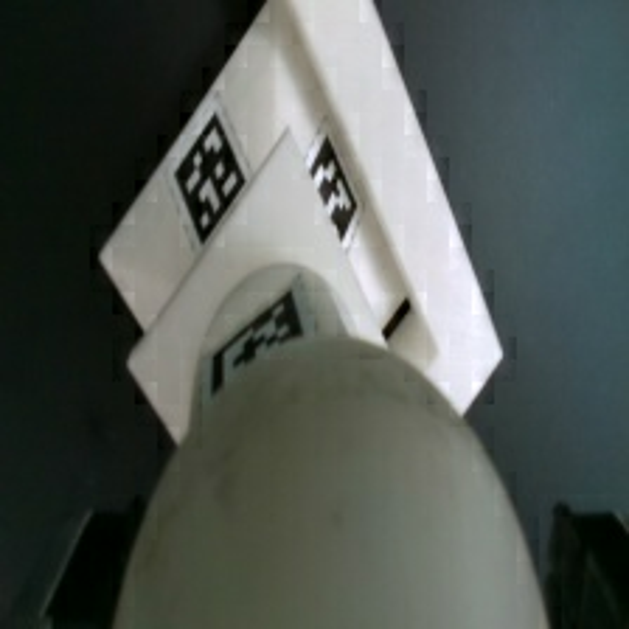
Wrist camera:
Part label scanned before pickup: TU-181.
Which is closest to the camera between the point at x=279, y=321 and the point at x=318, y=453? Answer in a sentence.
That's the point at x=318, y=453.
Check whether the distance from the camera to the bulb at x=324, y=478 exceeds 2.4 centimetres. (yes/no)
Yes.
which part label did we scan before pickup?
The label scanned before pickup was TU-181.
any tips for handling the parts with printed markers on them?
Grip them by the bare edges so the markers don't get scuffed or covered.
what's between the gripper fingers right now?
a smooth, rounded white part
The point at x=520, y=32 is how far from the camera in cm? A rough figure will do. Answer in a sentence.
The camera is 18 centimetres from the point at x=520, y=32.
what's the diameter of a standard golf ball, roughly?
about 43 mm
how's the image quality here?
It's soft and a bit blocky from compression, with dim lighting around the edges.
